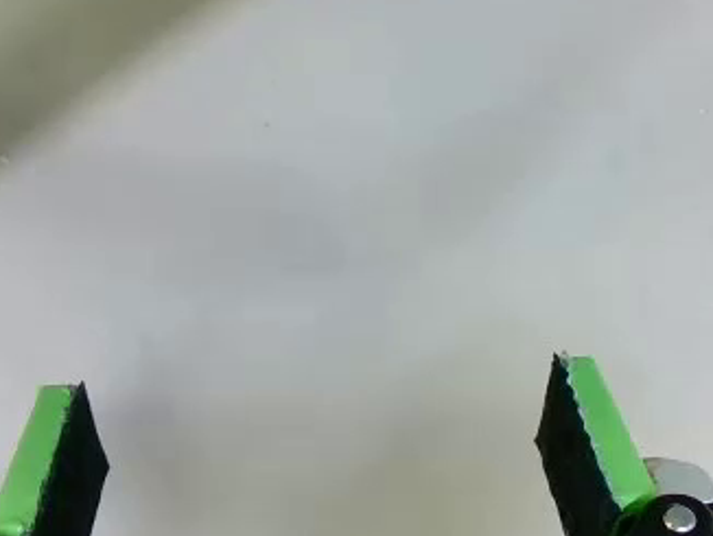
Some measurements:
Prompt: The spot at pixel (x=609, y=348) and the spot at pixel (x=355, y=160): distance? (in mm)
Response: 97mm

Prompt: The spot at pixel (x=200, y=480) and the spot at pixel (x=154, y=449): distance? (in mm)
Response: 18mm

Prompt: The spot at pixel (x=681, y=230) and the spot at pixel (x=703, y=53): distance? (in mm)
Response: 57mm

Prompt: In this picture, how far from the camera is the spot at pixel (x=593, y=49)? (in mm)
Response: 233mm

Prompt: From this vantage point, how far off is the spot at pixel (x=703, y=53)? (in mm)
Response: 231mm

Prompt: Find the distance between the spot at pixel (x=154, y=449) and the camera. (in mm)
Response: 245mm

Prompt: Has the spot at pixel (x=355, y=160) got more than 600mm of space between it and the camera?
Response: Nope

